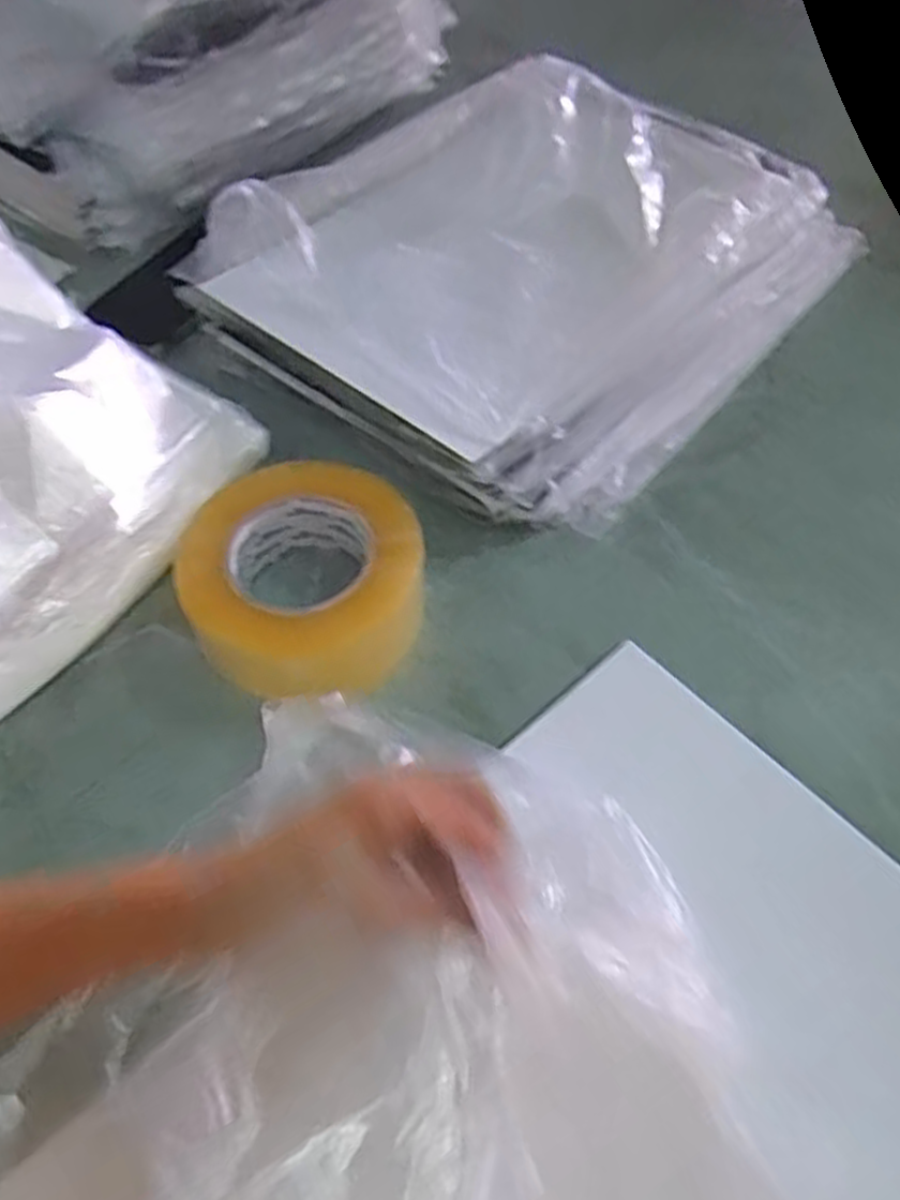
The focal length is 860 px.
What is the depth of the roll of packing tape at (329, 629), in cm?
47.9
